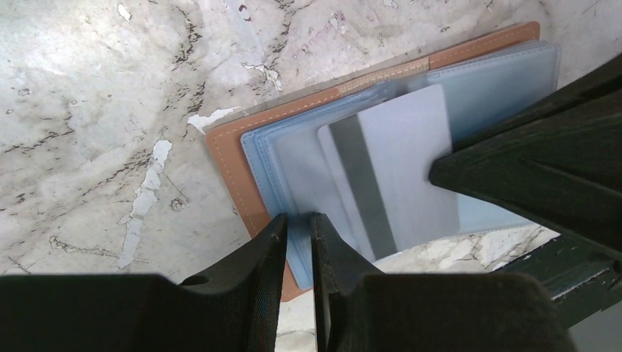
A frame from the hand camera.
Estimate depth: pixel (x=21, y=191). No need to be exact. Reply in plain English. Depth: 12 cm.
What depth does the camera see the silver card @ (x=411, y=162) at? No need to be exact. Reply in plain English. It's 15 cm away.
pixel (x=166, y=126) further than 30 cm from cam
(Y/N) N
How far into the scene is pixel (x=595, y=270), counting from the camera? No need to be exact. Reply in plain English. Maybe 27 cm.
